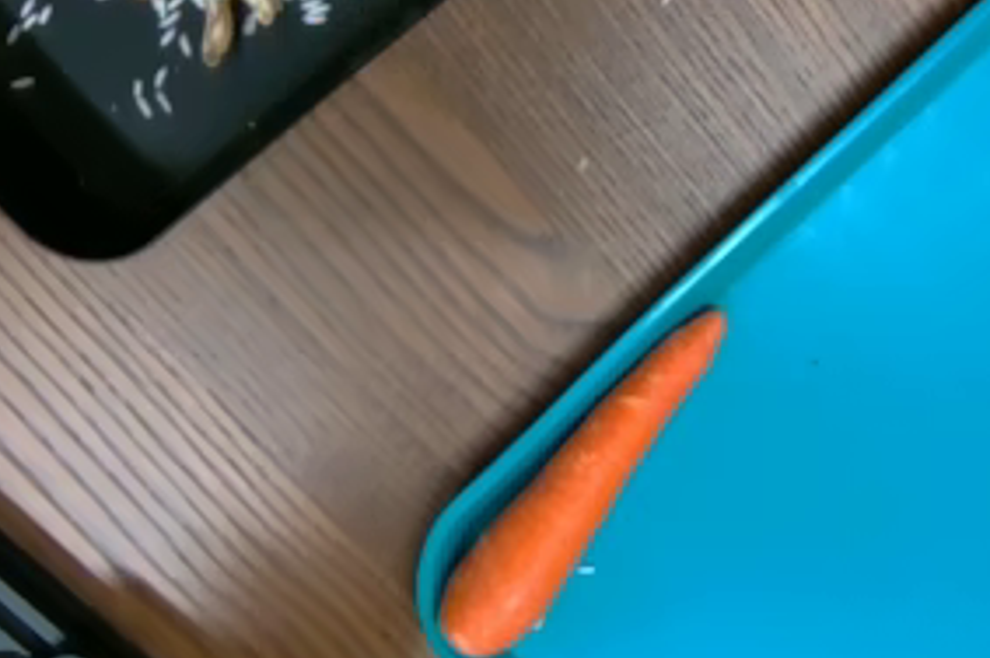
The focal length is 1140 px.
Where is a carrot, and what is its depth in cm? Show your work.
Position in the image: (505, 586)
Edges: (455, 648), (719, 317)
Apparent size = √((719 - 455)² + (648 - 317)²) = 423 px
Actual size ≈ 13.5 cm
Distance from the camera = focal length × actual size / apparent size = 1140 × 13.5 / 423 = 36.4 cm
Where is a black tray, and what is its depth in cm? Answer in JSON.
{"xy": [92, 169], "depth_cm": 34.1}
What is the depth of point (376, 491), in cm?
37.6
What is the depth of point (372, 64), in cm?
34.0
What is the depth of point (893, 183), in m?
0.360
